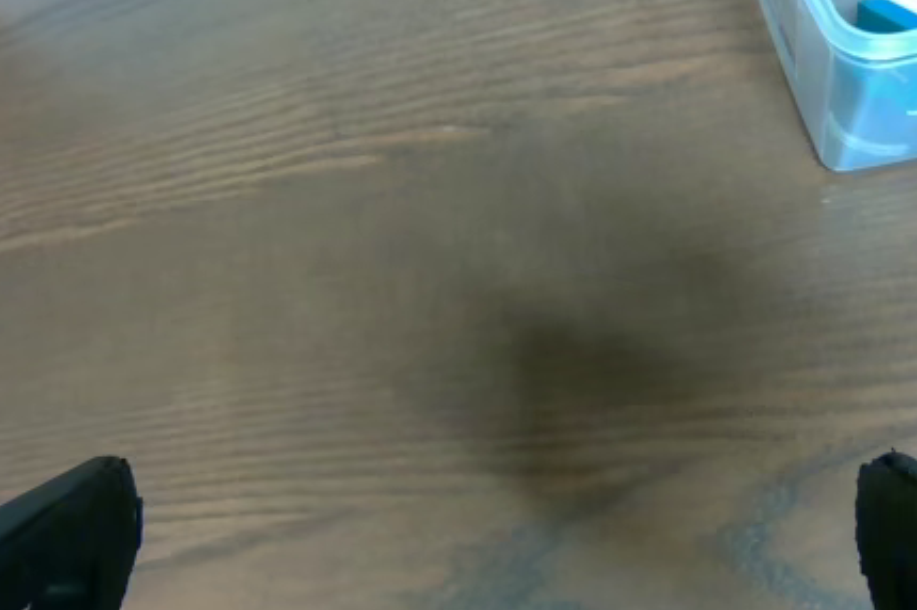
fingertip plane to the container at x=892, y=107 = 184 mm.
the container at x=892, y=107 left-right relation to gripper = Right.
